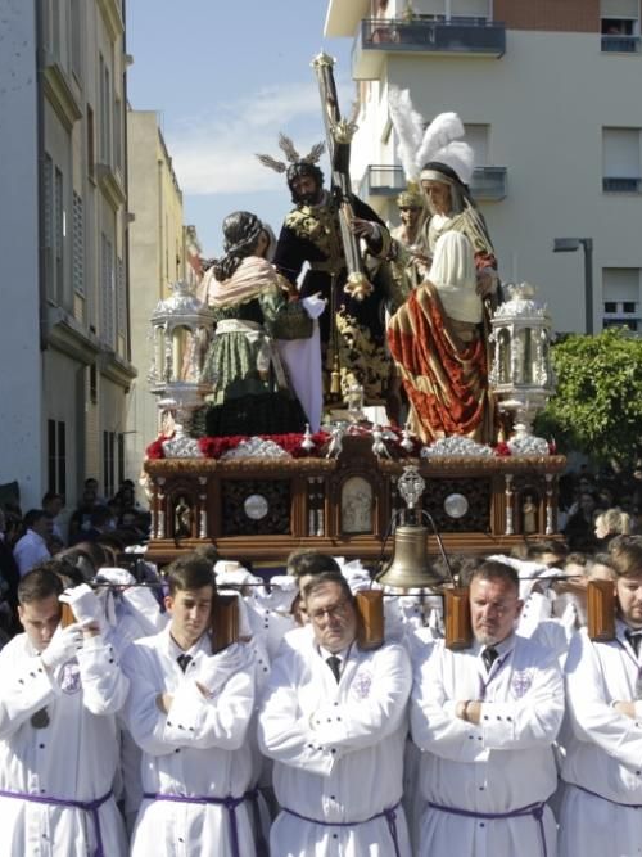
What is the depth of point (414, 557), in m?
6.57
